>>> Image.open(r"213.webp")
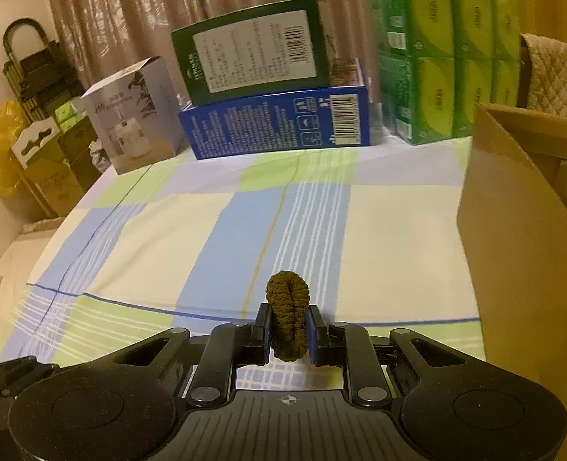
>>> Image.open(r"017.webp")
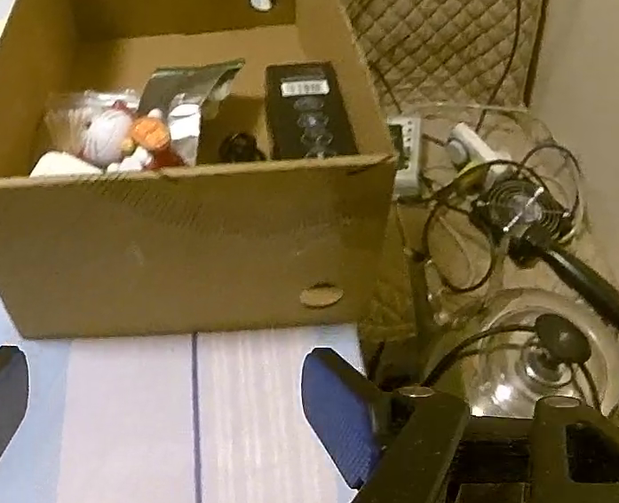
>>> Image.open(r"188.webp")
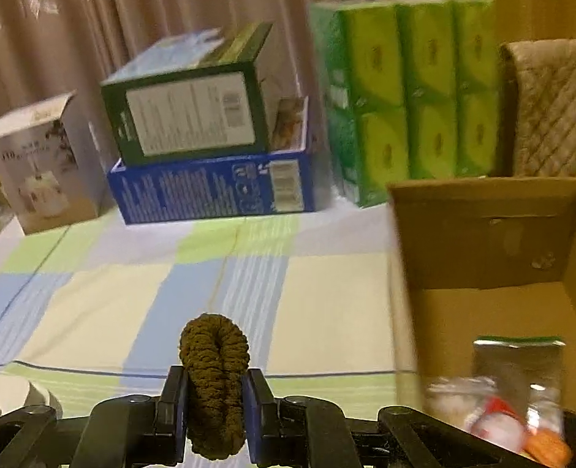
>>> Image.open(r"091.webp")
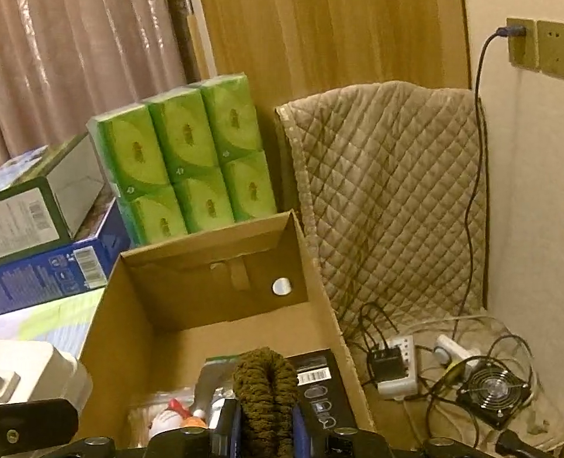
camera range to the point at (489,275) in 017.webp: 32.3 inches
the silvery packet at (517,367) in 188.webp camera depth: 12.5 inches
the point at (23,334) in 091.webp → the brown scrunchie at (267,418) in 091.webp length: 25.3 inches
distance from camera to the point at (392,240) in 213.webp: 9.9 inches
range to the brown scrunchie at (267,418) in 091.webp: 4.6 inches
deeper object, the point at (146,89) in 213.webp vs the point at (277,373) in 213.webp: The point at (146,89) in 213.webp
